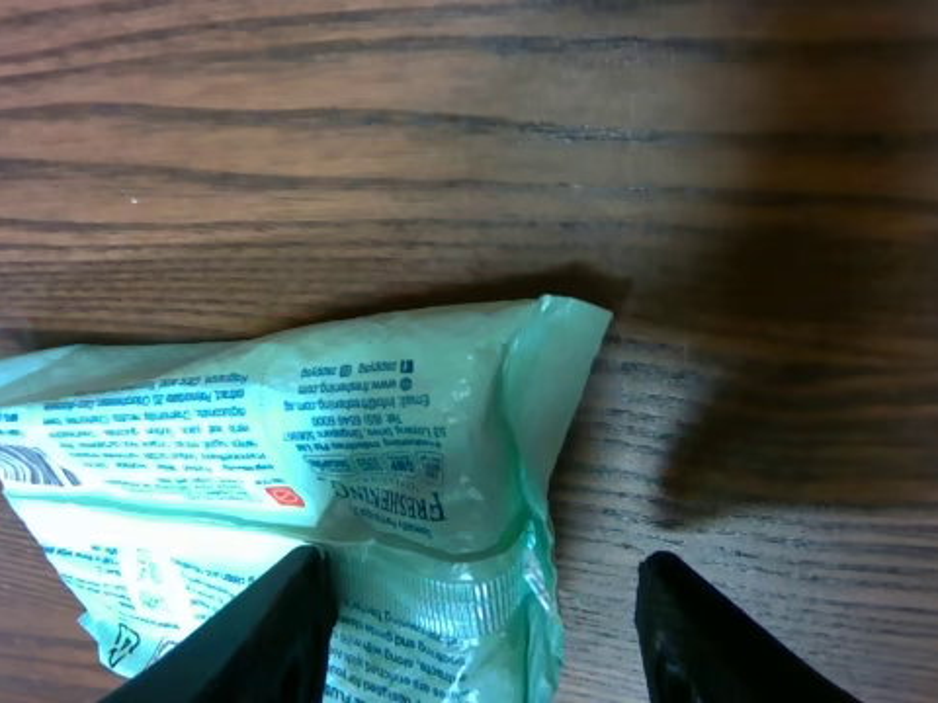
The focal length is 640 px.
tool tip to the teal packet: 0.03 m
